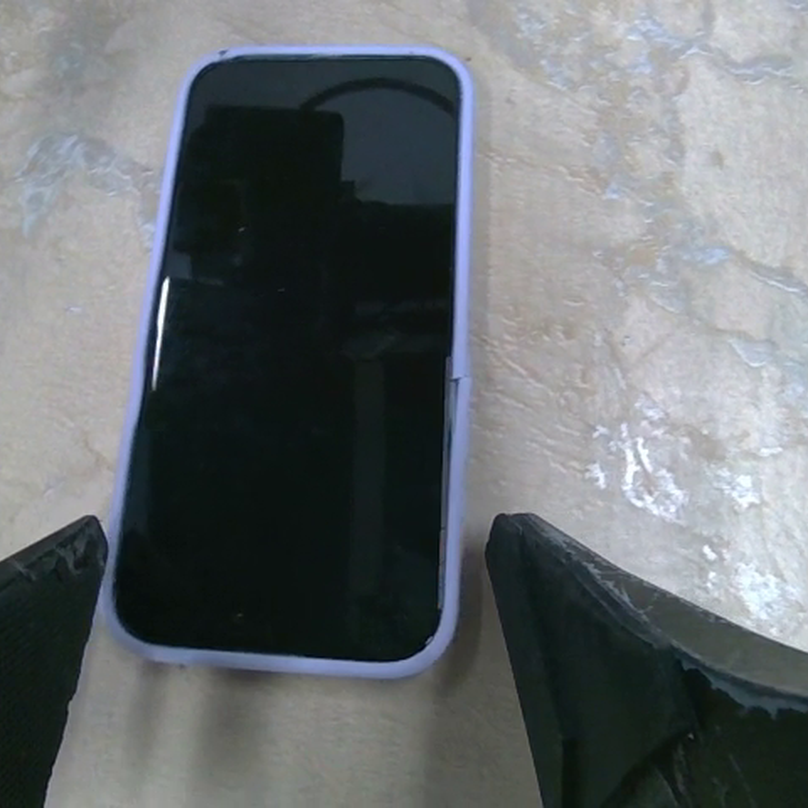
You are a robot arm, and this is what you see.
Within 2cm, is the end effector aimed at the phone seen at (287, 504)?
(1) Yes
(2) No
1
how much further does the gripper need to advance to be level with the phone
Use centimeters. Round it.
1cm
